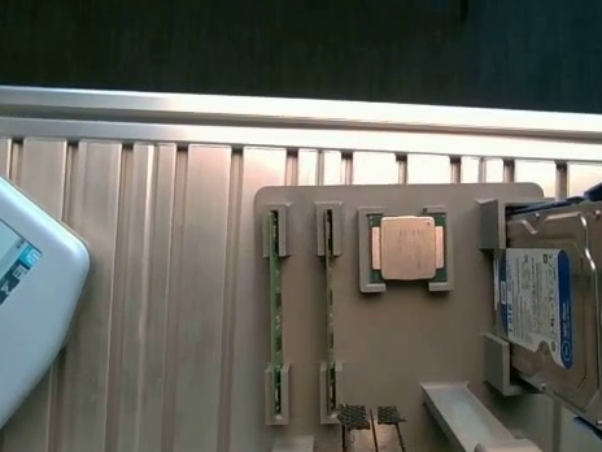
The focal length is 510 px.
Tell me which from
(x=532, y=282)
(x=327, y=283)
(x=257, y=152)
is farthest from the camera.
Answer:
(x=257, y=152)

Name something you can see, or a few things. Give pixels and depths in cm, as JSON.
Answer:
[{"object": "ram", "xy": [330, 312], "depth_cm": 35.3}, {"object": "square silver processor", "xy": [401, 248], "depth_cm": 34.5}, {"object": "hard drive", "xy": [553, 318], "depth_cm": 25.7}, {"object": "grey holder", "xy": [450, 348], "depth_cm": 35.5}]

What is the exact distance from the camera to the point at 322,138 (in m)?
0.38

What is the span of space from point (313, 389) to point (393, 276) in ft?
0.32

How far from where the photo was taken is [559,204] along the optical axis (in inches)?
10.11

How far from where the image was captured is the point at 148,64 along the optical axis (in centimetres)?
125.0

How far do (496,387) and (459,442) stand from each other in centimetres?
8.7

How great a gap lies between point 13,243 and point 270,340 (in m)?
0.18

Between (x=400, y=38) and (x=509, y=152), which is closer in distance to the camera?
(x=509, y=152)

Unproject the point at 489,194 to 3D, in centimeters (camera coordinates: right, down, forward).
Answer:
(13.7, -2.3, 35.9)

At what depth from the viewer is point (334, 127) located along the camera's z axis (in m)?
0.38

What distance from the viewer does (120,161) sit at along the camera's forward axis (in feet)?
1.25

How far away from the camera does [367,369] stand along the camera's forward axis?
35.6cm

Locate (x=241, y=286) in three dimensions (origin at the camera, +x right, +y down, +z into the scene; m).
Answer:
(-0.041, 0.043, 0.371)

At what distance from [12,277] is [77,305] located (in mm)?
43

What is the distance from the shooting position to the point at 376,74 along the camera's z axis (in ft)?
4.02

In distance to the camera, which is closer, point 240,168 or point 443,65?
point 240,168

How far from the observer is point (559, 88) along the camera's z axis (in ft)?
3.95
